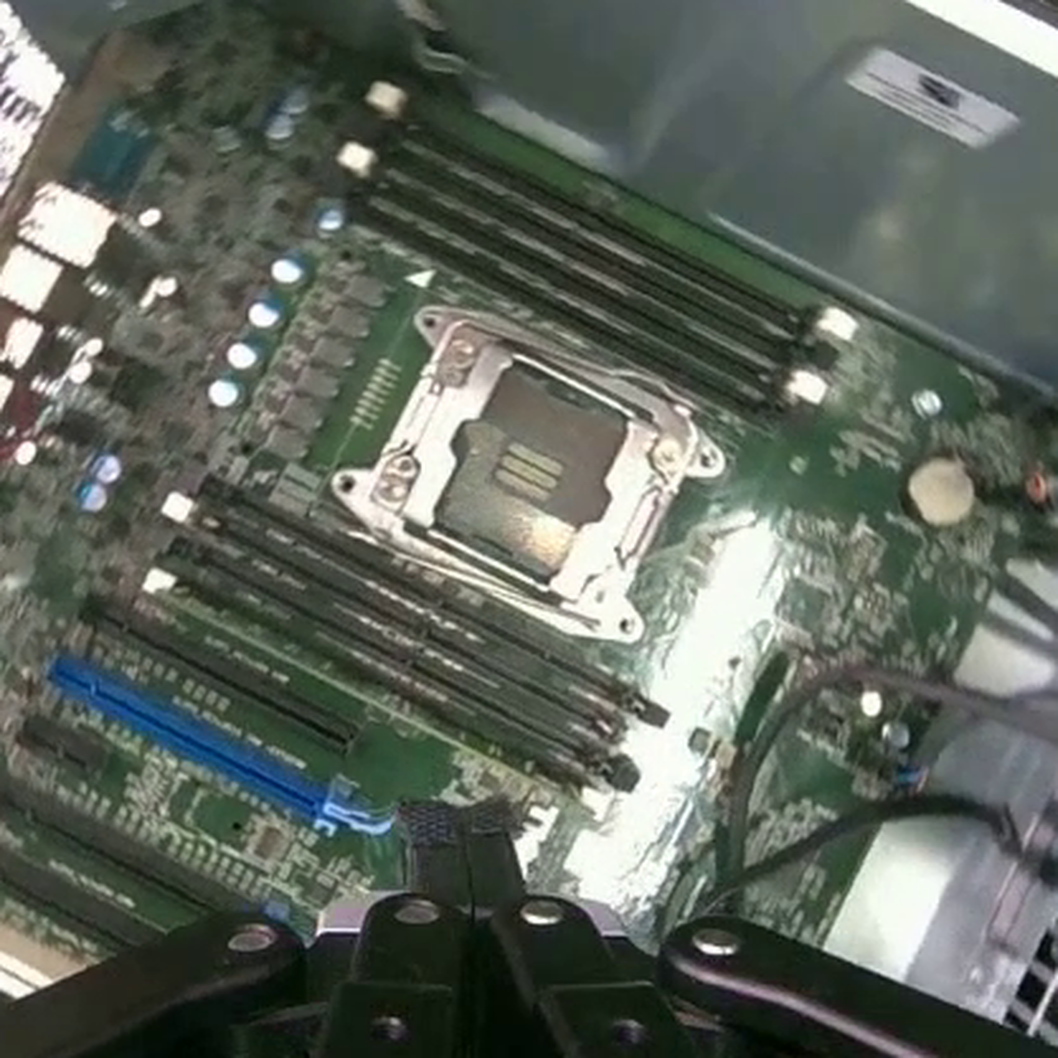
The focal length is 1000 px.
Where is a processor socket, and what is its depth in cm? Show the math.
Pixel: (531, 468)
Endpoints: (406, 409), (655, 529)
Size in pixels = √((655 - 406)² + (529 - 409)²) = 276 px
True size ≈ 8.2 cm
Depth = focal length × true size / size in pixels = 1000 × 8.2 / 276 = 29.7 cm
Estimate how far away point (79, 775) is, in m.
0.292
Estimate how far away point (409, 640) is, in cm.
29.9
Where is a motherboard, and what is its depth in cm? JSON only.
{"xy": [437, 475], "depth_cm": 29.6}
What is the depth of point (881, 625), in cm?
30.0
